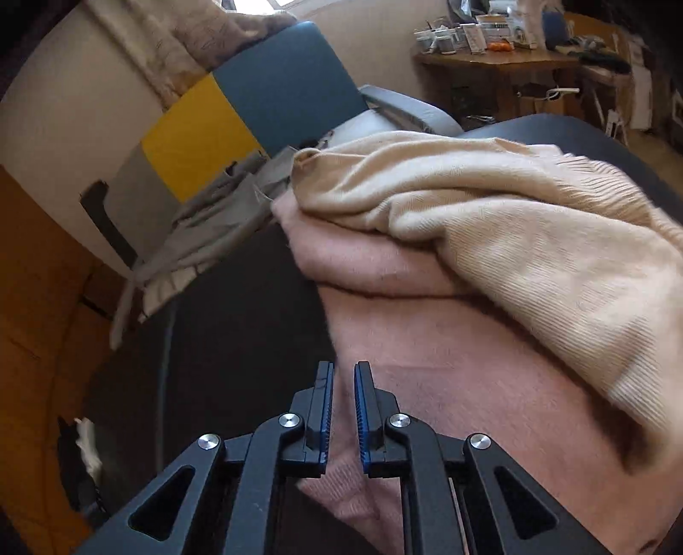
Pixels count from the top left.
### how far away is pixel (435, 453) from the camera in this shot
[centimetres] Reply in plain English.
Pixel (435, 453) is at a depth of 6.1cm.

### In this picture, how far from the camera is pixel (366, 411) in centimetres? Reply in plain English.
Pixel (366, 411) appears at a camera distance of 8.6cm.

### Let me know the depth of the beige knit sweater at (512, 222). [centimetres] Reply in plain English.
The range from the camera to the beige knit sweater at (512, 222) is 13.0cm.

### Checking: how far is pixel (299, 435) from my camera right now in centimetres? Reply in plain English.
The image puts pixel (299, 435) at a depth of 7.4cm.

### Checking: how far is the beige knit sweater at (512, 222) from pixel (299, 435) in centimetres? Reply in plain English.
Between the beige knit sweater at (512, 222) and pixel (299, 435), the distance is 15.7cm.

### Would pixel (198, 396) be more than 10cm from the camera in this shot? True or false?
true

